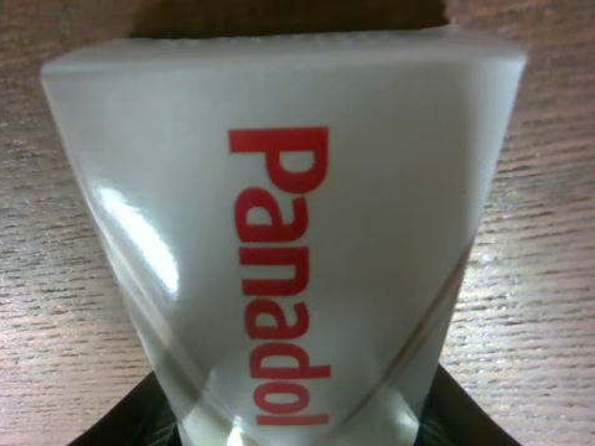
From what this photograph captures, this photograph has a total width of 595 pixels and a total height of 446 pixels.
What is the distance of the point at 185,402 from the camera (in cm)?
7.0

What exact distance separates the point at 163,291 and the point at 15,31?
48 millimetres

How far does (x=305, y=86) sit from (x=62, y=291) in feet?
0.254

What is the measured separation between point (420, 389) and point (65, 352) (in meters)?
0.086

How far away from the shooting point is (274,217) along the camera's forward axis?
5.1 centimetres

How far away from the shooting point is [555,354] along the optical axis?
0.318ft

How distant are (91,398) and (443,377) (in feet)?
0.308

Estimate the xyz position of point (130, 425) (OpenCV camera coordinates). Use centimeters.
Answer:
(-2.5, 3.1, 6.0)

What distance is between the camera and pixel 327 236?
52mm

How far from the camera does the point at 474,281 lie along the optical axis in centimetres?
8.6

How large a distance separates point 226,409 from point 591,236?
76 mm

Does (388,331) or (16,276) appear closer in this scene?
(388,331)

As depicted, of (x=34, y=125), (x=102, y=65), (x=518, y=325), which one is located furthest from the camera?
(x=518, y=325)

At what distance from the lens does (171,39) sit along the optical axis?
0.061 m

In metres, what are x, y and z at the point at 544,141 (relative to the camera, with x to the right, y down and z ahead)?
(0.042, -0.014, 0.070)

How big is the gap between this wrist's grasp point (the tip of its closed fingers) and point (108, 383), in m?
0.048

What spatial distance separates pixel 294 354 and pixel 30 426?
0.107 metres

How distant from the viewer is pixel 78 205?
7.7 centimetres

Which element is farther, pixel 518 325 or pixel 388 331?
pixel 518 325

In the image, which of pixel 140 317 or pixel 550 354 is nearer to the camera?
pixel 140 317

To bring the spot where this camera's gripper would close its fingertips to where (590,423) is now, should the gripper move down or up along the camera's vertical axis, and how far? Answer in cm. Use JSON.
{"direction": "down", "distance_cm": 1.9}

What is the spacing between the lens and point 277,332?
60mm

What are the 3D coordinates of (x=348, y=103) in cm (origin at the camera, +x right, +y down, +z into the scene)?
(0.6, -1.3, 4.5)

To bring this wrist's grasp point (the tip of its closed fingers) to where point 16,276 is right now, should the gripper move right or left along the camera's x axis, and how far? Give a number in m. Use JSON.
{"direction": "left", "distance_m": 0.058}

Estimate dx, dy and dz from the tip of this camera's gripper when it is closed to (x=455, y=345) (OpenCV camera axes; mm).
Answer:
(42, -6, 1)

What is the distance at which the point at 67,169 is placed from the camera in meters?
0.074

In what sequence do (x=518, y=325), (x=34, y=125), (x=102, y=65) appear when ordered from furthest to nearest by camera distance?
(x=518, y=325), (x=34, y=125), (x=102, y=65)
